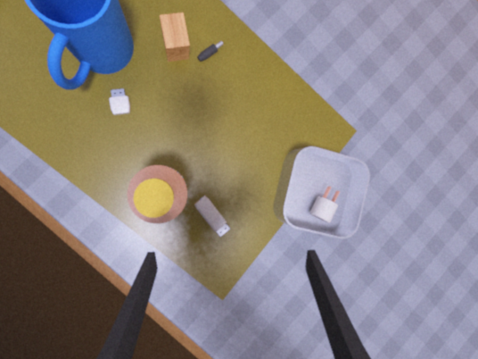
Length of the straight line joining the point at (87,312) and the bottle near (157,194)? Give it in cm. No need to be exact. Tell me briefly.
Answer:
Close to 64 centimeters.
Where along the depth axis is the plug near (211,215), counting from the camera? Give it in cm. No need to be exact. Tell me briefly.
Answer:
33 centimeters.
Is it the case that the mug near (77,4) is closer to the camera than the tray near (315,185)?
Answer:
Yes
